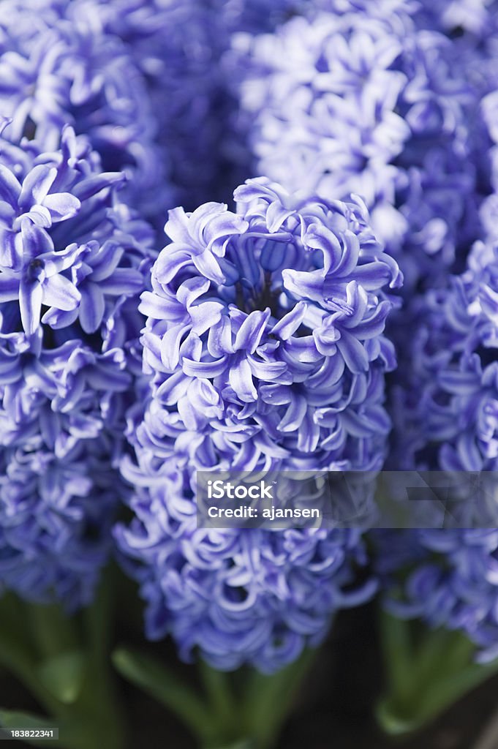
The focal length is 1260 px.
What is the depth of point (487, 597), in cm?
36.8
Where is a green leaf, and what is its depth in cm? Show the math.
Pixel: (164, 688)
Opposite edges: (116, 650), (210, 725)
Apparent span = sqrt((210 - 116)^2 + (725 - 650)^2) = 120 px
Physical span: about 3.7 cm
Depth = focal length * physical span / apparent span = 1260 * 3.7 / 120 = 38.9 cm
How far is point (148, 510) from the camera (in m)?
0.347
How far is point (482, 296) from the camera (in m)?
0.339
